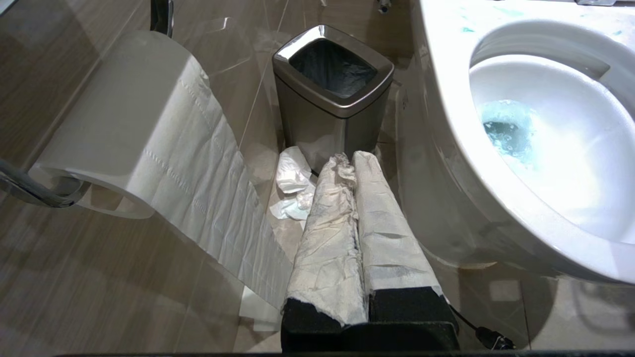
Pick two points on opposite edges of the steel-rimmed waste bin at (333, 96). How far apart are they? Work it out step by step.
Actual span ~ 24.8 cm
Edge pixels: (279, 106), (388, 87)
Span in pixels = sqrt((388 - 279)**2 + (106 - 87)**2) = 111 px
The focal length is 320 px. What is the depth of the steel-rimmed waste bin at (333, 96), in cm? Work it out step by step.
Depth = focal length * actual span / span in pixels = 320 * 24.8 / 111 = 71.5 cm
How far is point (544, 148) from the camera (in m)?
0.599
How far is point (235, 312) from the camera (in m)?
0.657
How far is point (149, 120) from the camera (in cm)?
17.0
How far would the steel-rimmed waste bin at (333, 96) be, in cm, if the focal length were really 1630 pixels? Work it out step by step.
Depth = focal length * actual span / span in pixels = 1630 * 24.8 / 111 = 364.2 cm
